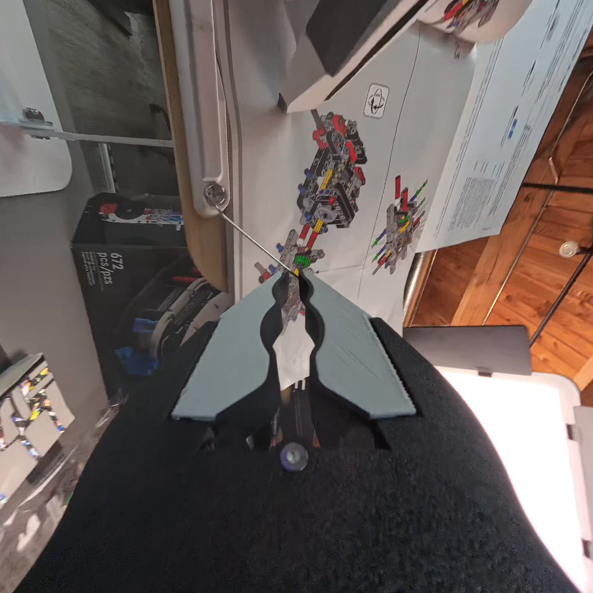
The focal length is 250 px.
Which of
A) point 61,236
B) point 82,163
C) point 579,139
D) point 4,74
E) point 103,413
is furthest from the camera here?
point 579,139

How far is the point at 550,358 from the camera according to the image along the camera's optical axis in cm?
230.9

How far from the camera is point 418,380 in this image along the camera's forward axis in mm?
72

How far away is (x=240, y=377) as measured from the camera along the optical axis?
73mm

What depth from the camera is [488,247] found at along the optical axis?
2.721m

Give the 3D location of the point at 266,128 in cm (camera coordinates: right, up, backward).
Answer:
(-1.5, 8.5, -12.6)

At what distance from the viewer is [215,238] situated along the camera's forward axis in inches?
6.05

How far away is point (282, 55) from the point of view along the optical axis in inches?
4.57

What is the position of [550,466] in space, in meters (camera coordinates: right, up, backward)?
(0.263, -0.176, -0.258)

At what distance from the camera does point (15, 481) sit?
185 mm

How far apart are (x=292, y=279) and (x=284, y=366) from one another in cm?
8.5

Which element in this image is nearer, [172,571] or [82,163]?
[172,571]

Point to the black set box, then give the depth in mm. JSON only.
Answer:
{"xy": [128, 272], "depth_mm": 252}

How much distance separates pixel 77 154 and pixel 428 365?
346 mm

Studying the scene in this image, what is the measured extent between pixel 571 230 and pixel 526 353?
296.6cm

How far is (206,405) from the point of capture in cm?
6.6

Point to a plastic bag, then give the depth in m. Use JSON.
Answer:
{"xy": [30, 532], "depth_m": 0.196}

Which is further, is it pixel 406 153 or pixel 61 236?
pixel 61 236

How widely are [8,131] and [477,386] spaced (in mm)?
514
